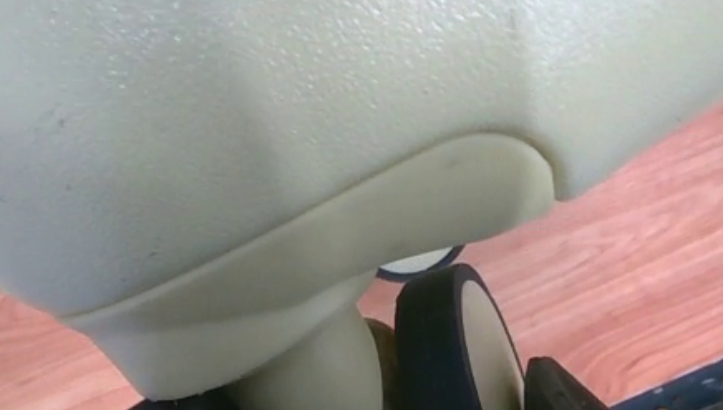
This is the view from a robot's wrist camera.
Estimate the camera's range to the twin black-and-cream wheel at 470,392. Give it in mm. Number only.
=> 117
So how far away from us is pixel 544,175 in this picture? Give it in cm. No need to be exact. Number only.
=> 10
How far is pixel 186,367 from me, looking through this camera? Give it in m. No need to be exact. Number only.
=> 0.11
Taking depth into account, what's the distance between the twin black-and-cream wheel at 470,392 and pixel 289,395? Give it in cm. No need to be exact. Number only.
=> 3
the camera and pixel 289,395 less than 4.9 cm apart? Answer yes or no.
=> no
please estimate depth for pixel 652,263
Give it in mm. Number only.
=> 319
